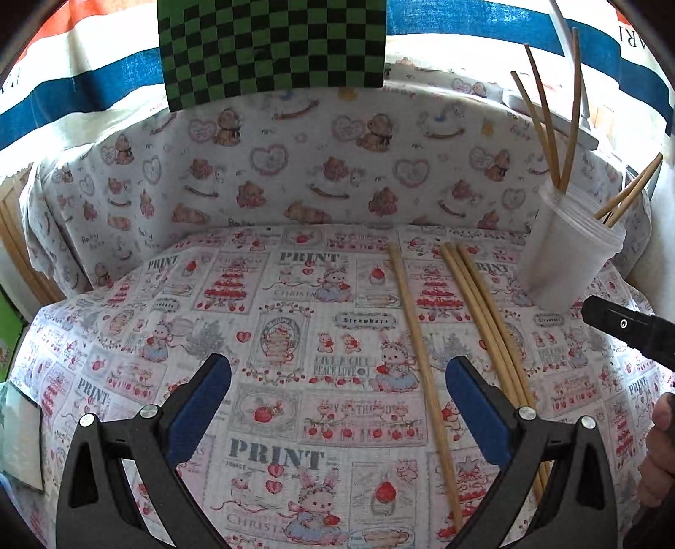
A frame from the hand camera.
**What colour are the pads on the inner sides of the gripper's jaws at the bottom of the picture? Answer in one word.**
Blue

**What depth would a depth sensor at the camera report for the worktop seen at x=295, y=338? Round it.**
Approximately 17 cm

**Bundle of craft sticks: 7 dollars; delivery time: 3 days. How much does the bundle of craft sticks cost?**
The bundle of craft sticks costs 7 dollars.

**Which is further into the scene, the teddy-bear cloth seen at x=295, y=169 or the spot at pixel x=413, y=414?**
The teddy-bear cloth seen at x=295, y=169

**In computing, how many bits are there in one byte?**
Eight bits

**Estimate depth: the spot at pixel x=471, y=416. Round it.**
Approximately 8 cm

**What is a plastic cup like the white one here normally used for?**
Holding drinks or small items

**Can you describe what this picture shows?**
A black gripper with blue pads reaches over a table covered in a printed cloth, where some thin wooden sticks lie and others stand in a white container.

